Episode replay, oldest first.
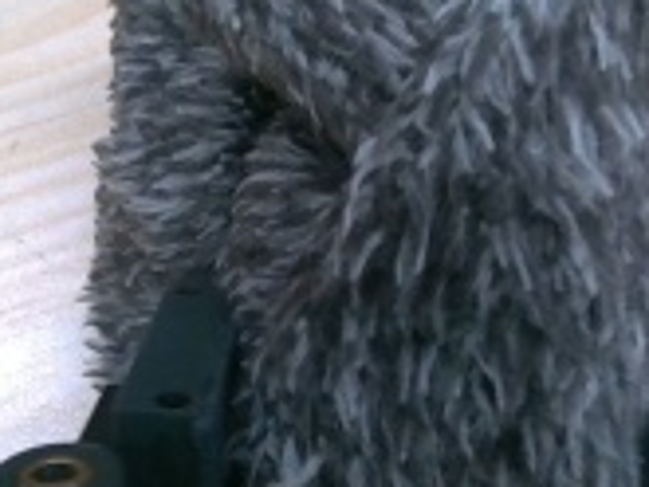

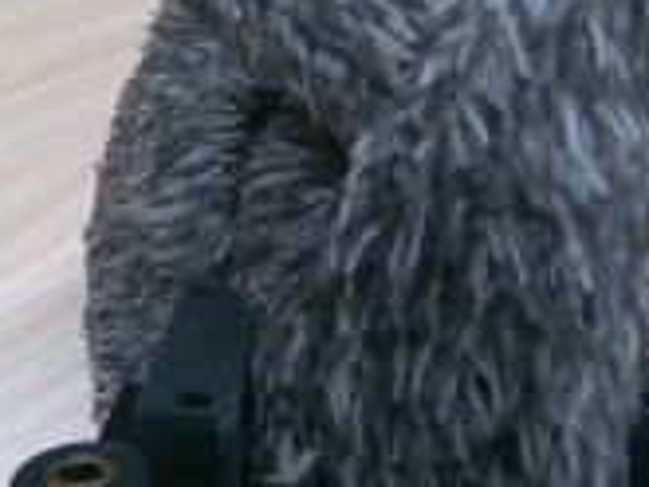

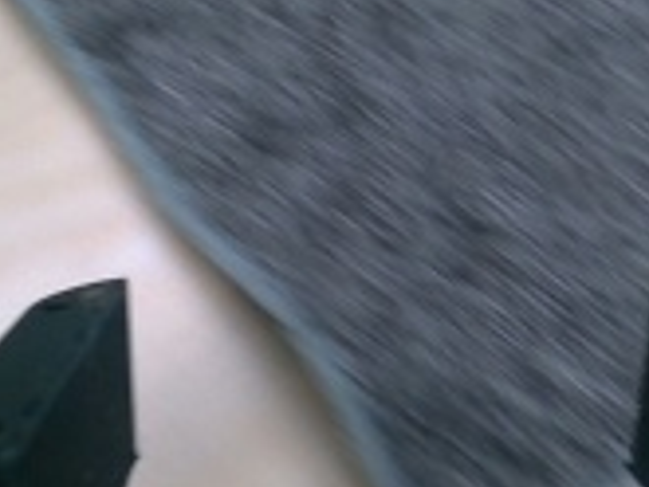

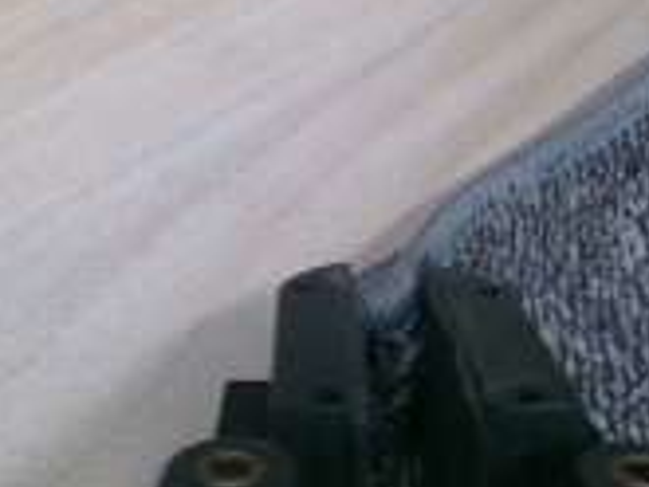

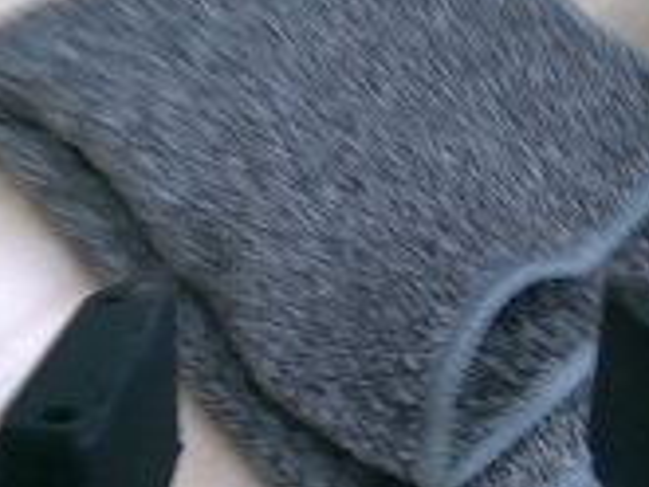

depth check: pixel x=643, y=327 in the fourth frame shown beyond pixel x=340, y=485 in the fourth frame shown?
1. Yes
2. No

1. Yes

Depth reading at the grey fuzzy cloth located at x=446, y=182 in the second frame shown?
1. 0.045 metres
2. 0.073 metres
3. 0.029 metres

2. 0.073 metres

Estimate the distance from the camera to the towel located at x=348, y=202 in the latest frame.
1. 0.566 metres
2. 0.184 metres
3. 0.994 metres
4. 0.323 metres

2. 0.184 metres

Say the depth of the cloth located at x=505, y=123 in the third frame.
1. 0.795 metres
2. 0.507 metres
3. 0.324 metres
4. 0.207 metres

4. 0.207 metres

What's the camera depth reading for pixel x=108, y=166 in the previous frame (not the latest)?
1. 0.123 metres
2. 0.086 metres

1. 0.123 metres

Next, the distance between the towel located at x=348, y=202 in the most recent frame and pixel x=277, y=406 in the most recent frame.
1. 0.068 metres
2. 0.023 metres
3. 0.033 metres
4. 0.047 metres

4. 0.047 metres

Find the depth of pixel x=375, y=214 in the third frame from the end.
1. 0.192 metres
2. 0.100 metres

1. 0.192 metres

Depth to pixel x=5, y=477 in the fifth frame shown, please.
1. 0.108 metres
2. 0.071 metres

2. 0.071 metres

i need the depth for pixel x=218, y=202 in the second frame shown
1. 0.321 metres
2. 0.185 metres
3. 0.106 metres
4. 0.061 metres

3. 0.106 metres

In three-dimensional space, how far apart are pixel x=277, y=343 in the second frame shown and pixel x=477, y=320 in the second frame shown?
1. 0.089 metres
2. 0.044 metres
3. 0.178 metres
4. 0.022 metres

4. 0.022 metres

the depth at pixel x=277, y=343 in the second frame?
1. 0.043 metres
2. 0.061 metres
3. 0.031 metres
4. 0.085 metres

4. 0.085 metres

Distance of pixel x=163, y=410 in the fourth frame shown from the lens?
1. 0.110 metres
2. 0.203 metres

1. 0.110 metres

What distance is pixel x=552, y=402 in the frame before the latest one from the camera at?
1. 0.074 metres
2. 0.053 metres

1. 0.074 metres

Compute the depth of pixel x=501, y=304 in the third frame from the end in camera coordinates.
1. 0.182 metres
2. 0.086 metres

1. 0.182 metres

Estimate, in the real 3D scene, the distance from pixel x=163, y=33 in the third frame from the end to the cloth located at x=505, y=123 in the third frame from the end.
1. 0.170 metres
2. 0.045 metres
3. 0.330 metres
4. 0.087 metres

4. 0.087 metres

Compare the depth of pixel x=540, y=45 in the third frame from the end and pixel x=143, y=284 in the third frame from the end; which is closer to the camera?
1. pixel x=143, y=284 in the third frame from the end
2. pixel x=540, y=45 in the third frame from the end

1. pixel x=143, y=284 in the third frame from the end

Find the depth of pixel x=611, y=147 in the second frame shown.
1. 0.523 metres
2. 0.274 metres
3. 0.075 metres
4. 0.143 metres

3. 0.075 metres

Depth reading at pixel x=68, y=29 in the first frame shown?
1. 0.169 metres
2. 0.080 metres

1. 0.169 metres

